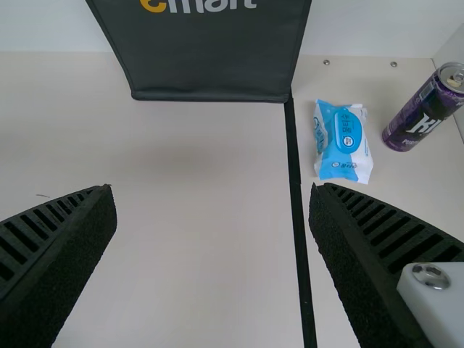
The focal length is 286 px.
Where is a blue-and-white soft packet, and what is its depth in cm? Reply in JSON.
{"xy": [342, 141], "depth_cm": 43.8}
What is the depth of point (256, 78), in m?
0.491
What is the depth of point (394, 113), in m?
0.532
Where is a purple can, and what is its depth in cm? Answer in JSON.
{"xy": [421, 117], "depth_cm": 41.5}
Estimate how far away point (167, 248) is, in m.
0.419
